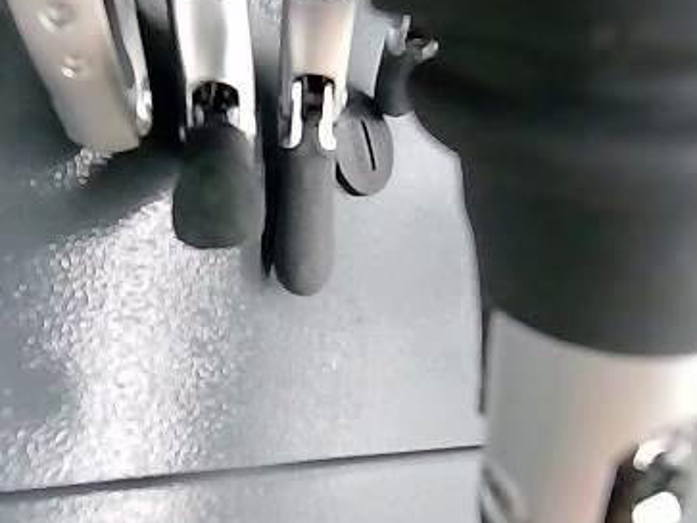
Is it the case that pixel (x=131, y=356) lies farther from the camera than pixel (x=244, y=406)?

No

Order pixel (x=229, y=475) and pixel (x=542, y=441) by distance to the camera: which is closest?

Pixel (x=542, y=441)

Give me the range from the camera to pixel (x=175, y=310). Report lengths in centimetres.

Approx. 12.1 cm

